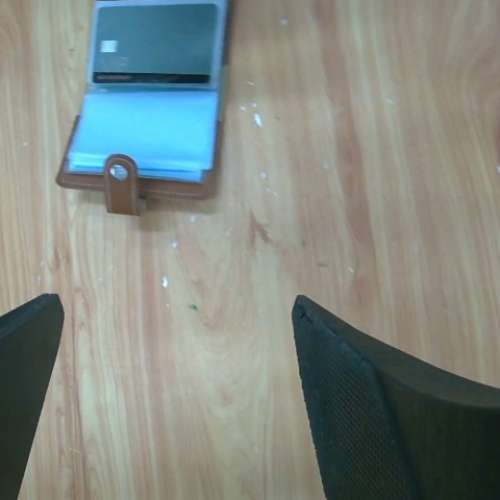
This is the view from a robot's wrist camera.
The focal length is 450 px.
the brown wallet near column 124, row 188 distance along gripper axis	12.1 centimeters
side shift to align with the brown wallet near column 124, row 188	left: 3.4 centimeters
